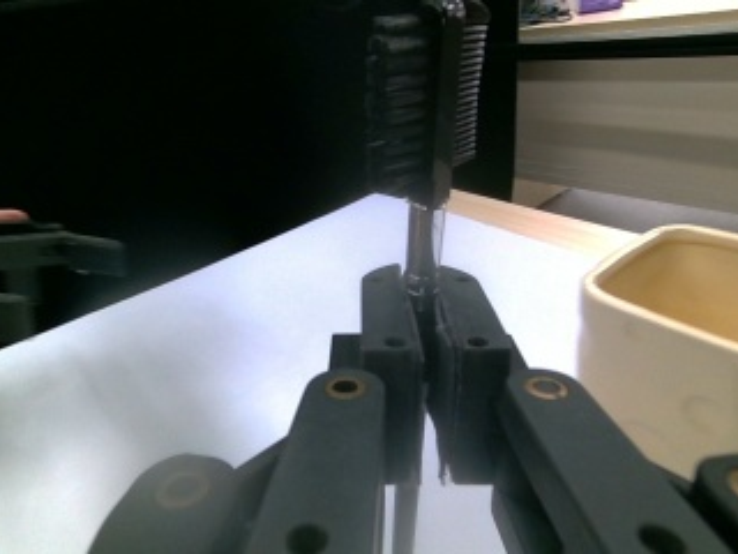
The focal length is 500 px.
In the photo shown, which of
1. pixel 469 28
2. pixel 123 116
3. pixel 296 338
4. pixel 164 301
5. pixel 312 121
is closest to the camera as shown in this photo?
pixel 469 28

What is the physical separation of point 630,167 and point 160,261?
4.248 feet

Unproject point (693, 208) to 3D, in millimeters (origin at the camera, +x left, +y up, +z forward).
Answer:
(-893, 187, 1368)

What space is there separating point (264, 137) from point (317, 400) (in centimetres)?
94.0

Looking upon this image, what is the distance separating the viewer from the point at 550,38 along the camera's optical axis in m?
1.183

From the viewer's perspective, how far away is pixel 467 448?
8.1 cm

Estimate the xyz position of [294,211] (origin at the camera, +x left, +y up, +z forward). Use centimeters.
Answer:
(15.3, 13.5, 103.1)

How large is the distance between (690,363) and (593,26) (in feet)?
4.301

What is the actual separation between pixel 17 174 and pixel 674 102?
57.31 inches

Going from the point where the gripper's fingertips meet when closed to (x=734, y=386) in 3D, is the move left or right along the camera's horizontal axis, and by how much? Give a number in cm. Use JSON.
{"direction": "right", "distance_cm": 11.2}

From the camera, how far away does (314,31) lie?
951mm

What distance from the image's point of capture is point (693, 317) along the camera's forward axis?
0.245m

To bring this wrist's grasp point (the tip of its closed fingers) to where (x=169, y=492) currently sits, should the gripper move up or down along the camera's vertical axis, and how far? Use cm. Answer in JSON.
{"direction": "down", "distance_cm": 1.7}

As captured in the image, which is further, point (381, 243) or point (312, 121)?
point (312, 121)

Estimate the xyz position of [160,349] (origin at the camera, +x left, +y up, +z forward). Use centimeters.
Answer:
(17.5, -6.1, 42.0)

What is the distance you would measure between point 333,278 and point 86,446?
0.240 meters

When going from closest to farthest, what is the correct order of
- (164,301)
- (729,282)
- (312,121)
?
1. (729,282)
2. (164,301)
3. (312,121)

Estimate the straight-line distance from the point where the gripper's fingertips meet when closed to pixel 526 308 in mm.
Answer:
293

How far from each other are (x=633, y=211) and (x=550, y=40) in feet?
2.076

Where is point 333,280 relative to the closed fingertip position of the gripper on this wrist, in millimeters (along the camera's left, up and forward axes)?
(43, 3, 362)

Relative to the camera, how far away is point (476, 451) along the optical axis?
0.265ft

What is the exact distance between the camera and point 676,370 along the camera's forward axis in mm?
179

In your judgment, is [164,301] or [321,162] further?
[321,162]

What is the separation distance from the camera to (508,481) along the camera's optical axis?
75mm

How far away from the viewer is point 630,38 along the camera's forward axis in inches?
38.12

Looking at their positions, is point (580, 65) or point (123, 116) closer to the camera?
point (123, 116)

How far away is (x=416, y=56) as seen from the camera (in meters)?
0.078
